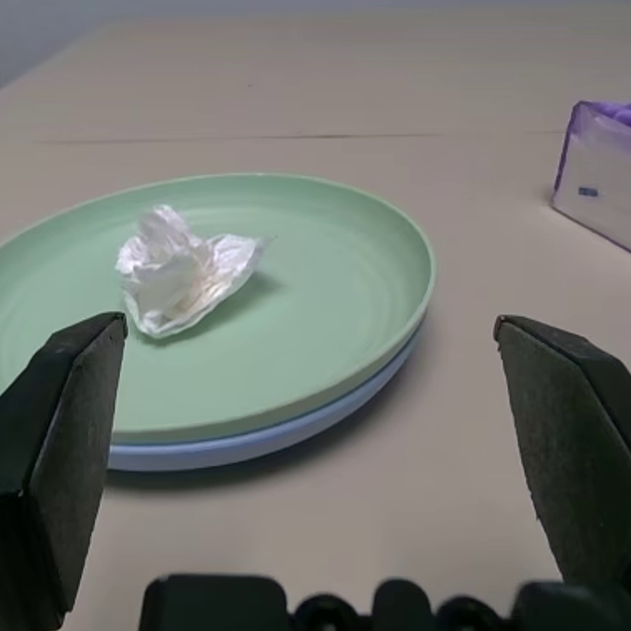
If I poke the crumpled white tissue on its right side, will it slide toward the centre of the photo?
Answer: no
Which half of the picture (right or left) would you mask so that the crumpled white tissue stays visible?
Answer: right
